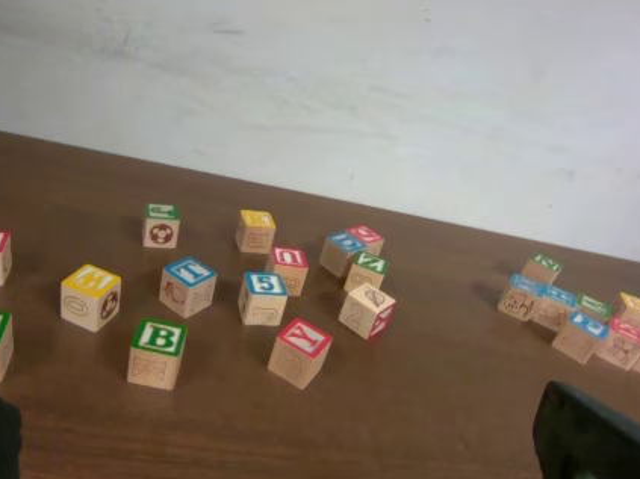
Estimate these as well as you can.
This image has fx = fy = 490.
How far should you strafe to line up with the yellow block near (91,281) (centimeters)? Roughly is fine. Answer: 12cm left.
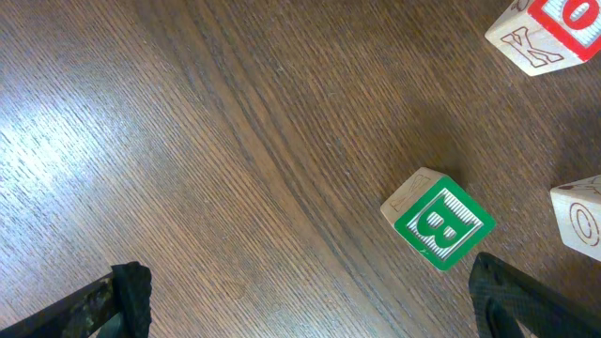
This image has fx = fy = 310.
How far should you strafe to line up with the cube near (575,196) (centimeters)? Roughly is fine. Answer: 12cm right.
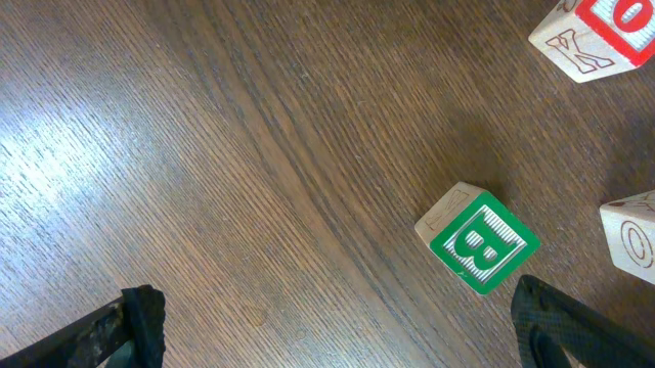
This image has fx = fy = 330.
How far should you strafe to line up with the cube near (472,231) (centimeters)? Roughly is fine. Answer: 7cm right.
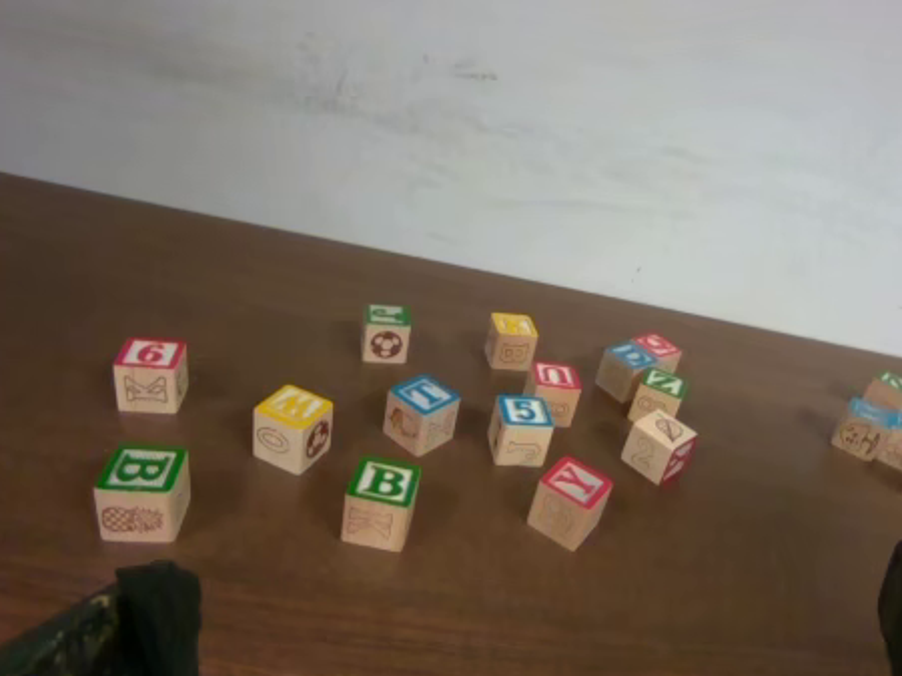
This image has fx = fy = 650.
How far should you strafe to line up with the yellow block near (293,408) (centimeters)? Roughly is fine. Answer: 12cm left.
